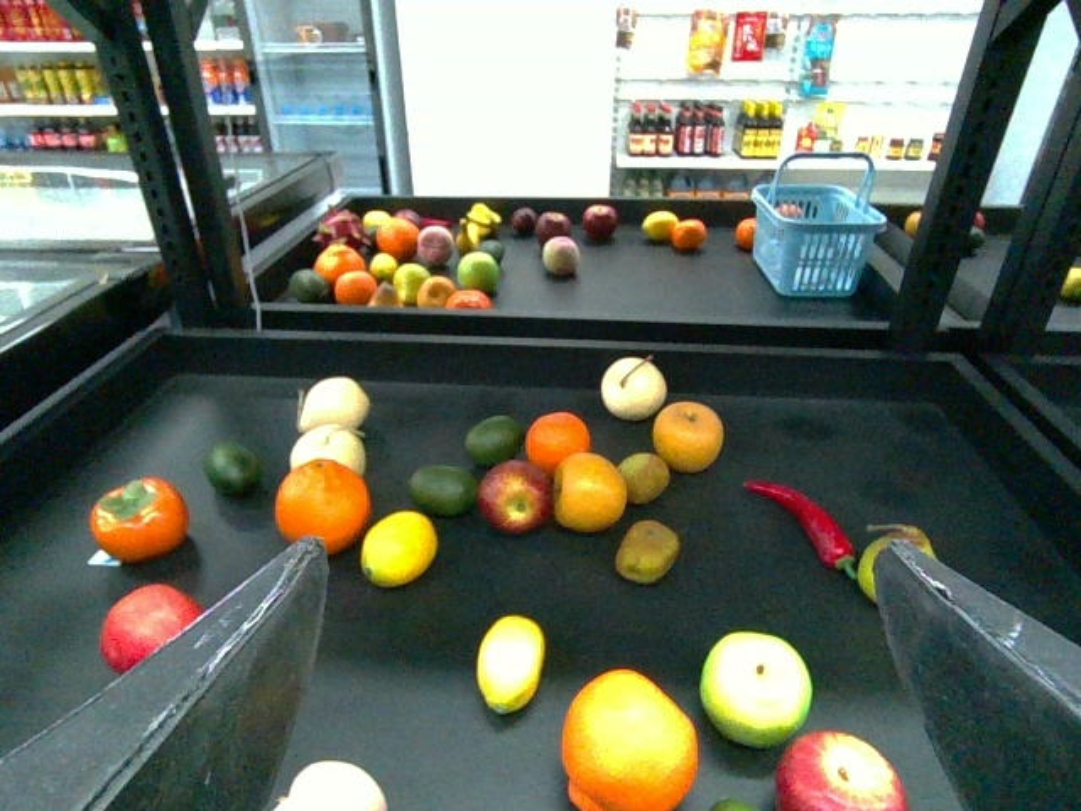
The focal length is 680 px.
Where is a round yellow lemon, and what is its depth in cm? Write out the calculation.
Position in the image: (399, 549)
Edge pixels: (360, 549), (438, 549)
Apparent span = 438 - 360 = 78 px
True span: about 7.8 cm
Distance = focal length * true span / apparent span = 680 * 7.8 / 78 = 68.0 cm
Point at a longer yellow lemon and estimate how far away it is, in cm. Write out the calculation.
Position in the image: (510, 659)
Edge pixels: (510, 615), (510, 713)
Apparent span = 713 - 615 = 98 px
True span: about 8.1 cm
Distance = focal length * true span / apparent span = 680 * 8.1 / 98 = 56.2 cm
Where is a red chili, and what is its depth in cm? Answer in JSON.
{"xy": [808, 517], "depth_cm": 73.4}
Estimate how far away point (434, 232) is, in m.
1.569
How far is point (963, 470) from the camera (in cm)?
84.0
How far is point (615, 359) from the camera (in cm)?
100.9
